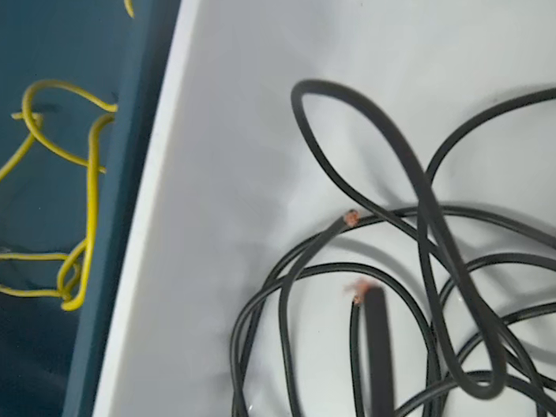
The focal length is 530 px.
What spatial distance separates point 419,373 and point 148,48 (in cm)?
12.4

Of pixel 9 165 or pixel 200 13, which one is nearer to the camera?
pixel 200 13

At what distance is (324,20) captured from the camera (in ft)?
0.61

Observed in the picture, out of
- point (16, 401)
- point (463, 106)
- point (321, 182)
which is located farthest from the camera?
point (16, 401)

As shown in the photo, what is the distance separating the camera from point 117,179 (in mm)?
158

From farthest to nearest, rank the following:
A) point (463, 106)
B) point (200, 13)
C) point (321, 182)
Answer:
1. point (321, 182)
2. point (463, 106)
3. point (200, 13)

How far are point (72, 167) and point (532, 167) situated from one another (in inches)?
7.76

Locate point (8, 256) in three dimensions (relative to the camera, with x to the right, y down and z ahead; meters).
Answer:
(-0.122, 0.023, 0.273)

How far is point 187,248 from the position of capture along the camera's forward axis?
0.547 ft

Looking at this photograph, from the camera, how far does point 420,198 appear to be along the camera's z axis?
171 millimetres

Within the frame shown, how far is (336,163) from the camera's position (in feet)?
0.63

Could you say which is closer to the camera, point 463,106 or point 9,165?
point 463,106

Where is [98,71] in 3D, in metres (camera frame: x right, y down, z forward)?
(-0.074, -0.053, 0.254)

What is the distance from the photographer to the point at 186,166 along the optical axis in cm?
15.9

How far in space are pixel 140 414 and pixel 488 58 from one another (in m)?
0.15

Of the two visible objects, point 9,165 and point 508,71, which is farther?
point 9,165

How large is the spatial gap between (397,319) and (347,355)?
23 mm

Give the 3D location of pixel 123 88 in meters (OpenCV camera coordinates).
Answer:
(-0.040, -0.029, 0.159)

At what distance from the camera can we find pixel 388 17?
0.19 m

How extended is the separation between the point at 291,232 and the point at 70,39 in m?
0.14

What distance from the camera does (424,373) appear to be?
6.77 inches

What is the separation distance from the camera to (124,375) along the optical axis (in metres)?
0.16

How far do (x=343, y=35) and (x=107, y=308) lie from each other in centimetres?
11.3
